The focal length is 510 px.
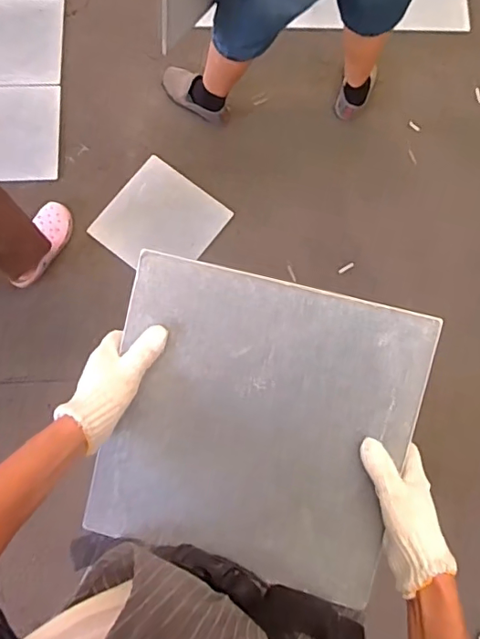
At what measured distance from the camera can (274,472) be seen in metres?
0.523

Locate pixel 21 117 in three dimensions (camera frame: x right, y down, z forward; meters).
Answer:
(-0.666, -0.619, 1.522)

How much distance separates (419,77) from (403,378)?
137.4 centimetres

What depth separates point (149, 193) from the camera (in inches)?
56.94

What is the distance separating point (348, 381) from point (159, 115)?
1.269 metres

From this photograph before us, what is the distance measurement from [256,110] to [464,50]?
2.305ft

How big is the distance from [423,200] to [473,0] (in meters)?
0.728

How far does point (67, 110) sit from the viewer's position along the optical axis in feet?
5.032

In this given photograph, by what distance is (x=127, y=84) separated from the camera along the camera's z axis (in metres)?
1.539

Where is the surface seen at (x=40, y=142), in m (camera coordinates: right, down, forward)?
(-0.599, -0.533, 1.504)

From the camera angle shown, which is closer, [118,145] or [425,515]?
[425,515]

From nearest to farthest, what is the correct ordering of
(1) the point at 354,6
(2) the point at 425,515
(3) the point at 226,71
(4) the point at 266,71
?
(2) the point at 425,515, (1) the point at 354,6, (3) the point at 226,71, (4) the point at 266,71

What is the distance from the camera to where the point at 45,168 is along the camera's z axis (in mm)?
1500

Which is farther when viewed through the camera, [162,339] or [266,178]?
[266,178]

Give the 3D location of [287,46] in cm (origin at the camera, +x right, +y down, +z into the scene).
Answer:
(13.8, -78.8, 142.3)

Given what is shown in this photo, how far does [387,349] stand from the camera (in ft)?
1.630

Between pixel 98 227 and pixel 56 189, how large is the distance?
199mm

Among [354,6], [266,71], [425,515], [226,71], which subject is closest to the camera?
[425,515]

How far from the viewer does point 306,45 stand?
142.5cm

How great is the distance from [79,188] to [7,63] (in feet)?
1.575

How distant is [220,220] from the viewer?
1427mm

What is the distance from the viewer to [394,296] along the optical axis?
59.53 inches

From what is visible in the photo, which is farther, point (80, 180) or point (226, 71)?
point (80, 180)
